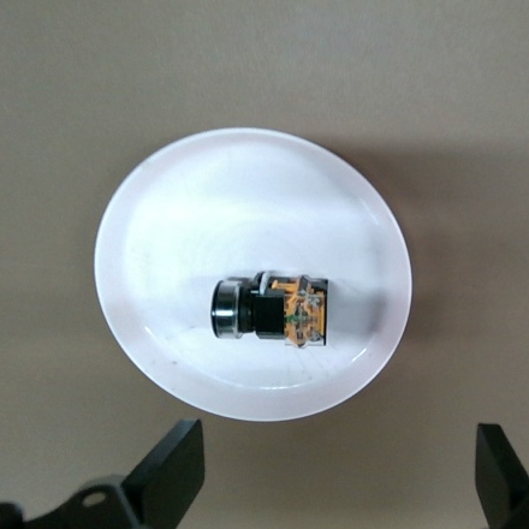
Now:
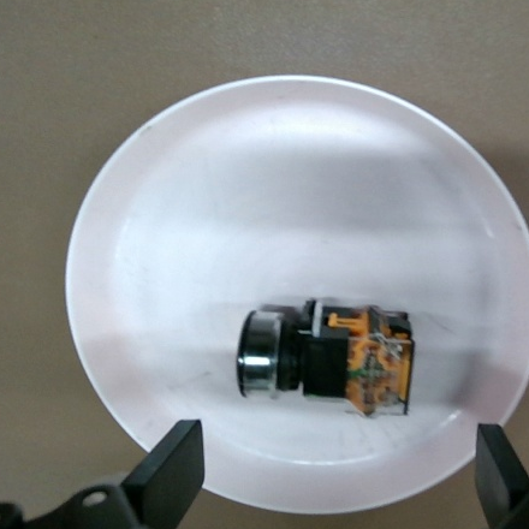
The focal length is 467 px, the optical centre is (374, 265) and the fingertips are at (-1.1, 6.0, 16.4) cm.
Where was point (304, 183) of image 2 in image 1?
[252, 194]
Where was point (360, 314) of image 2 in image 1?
[294, 281]
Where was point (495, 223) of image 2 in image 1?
[379, 216]
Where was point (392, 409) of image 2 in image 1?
[316, 342]
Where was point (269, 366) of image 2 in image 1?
[233, 315]
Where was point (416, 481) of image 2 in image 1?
[342, 395]
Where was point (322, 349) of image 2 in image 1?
[267, 303]
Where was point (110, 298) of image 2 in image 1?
[123, 277]
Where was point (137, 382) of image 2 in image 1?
[144, 334]
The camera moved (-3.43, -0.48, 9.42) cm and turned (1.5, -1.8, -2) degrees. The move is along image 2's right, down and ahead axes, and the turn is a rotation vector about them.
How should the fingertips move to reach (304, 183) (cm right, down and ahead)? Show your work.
Same point in image 1: (252, 194)
Lens distortion: small
With the camera's turn undone = (252, 194) rotated by (-1.5, 1.8, 2) degrees = (270, 203)
Parallax in x = 270 - 304 = -34 px
Pixels from centre = 270 - 374 = -104 px
Depth = (focal length × move right - pixels from centre × move ahead) / parallax = (467 × (-3.43) - (-104) × 9.42) / (-34) = (-1601.81 - (-979.68)) / (-34) = -622.13 / (-34) = 18.3 cm
Right of the camera = (x - centre x) × depth / focal length = (304 - 374) × 18.3 / 467 = -2.7 cm
Down from the camera = (y - centre y) × depth / focal length = (183 - 265) × 18.3 / 467 = -3.2 cm
Offset = (right, down, depth) - fingertips = (-2.7, -3.2, 18.3) - (-1.1, 6.0, 16.4) = (-1.6, -9.2, 1.9) cm
Between the fingers? no
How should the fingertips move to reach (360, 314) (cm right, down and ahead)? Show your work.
Same point in image 1: (294, 281)
Lens distortion: small
With the camera's turn undone = (294, 281) rotated by (-1.5, 1.8, 2) degrees = (308, 291)
Parallax in x = 308 - 360 = -52 px
Pixels from centre = 308 - 374 = -66 px
Depth = (focal length × move right - pixels from centre × move ahead) / parallax = (467 × (-3.43) - (-66) × 9.42) / (-52) = (-1601.81 - (-621.72)) / (-52) = -980.09 / (-52) = 18.8 cm
Right of the camera = (x - centre x) × depth / focal length = (360 - 374) × 18.8 / 467 = -0.6 cm
Down from the camera = (y - centre y) × depth / focal length = (314 - 265) × 18.8 / 467 = 2.0 cm
Offset = (right, down, depth) - fingertips = (-0.6, 2.0, 18.8) - (-1.1, 6.0, 16.4) = (0.5, -4.0, 2.4) cm
Between the fingers? no
